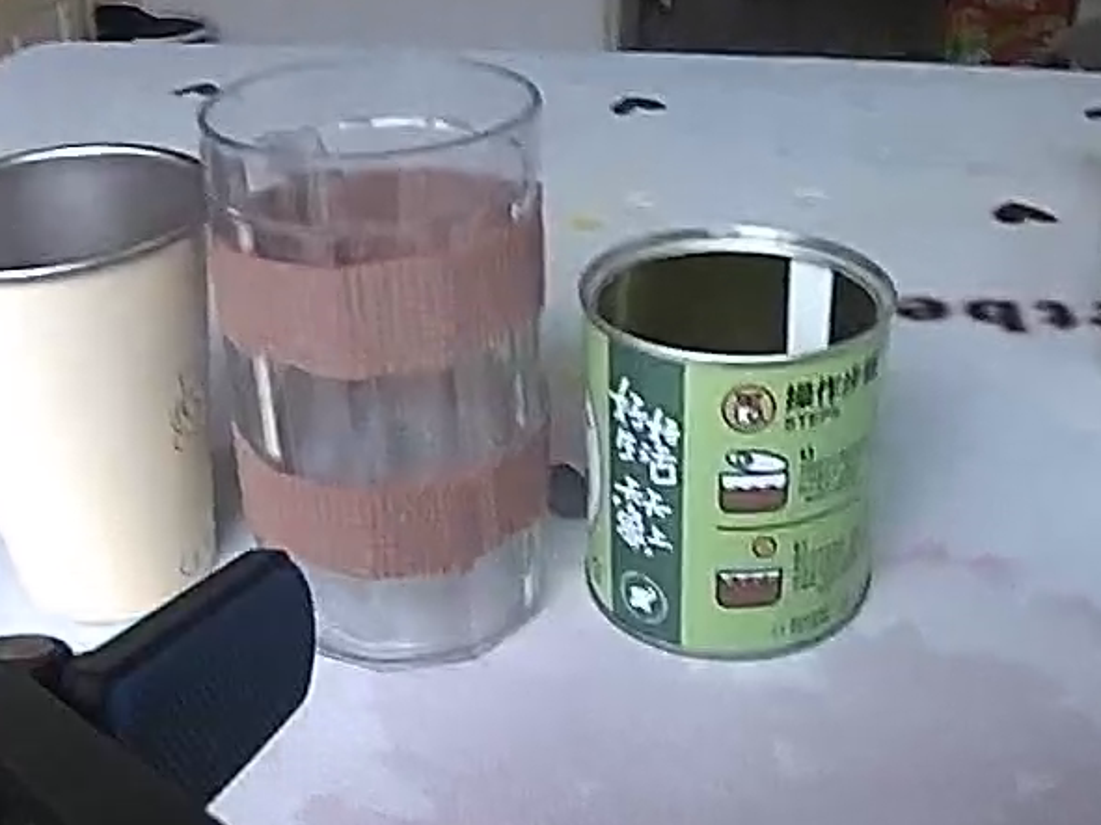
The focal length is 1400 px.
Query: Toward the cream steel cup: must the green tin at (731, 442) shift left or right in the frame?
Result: Left
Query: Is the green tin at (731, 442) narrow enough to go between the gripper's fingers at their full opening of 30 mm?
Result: No
